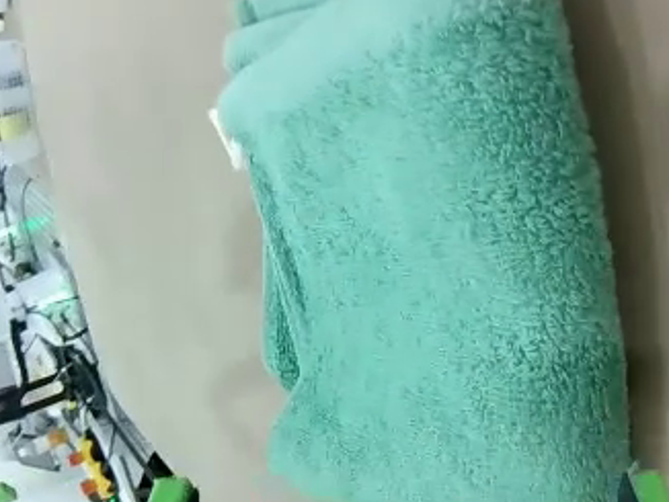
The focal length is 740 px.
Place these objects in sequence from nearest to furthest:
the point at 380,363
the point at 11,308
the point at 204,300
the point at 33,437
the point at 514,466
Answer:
1. the point at 514,466
2. the point at 380,363
3. the point at 204,300
4. the point at 11,308
5. the point at 33,437

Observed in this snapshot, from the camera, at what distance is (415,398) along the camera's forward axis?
21.8cm

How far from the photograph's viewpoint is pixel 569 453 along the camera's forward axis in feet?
0.560

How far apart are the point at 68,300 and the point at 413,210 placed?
1.674 m

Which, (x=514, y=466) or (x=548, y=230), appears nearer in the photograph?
(x=548, y=230)

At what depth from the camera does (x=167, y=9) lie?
0.373 metres

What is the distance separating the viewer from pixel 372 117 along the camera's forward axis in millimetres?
191

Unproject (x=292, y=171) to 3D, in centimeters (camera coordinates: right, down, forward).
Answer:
(-1.4, -2.7, 25.0)

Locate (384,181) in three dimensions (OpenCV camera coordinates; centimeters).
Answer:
(1.4, -1.9, 20.1)

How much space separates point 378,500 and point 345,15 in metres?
0.158

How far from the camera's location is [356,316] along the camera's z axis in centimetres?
24.6

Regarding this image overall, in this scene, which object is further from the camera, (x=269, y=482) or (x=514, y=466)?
(x=269, y=482)

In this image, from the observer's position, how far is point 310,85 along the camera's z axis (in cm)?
21.1

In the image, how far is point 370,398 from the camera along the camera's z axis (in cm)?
24.3

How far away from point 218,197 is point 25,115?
1.359 m

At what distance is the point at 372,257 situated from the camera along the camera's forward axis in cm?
22.7

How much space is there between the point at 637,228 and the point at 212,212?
26.3 centimetres

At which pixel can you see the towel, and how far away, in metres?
(434,281), 0.196 metres
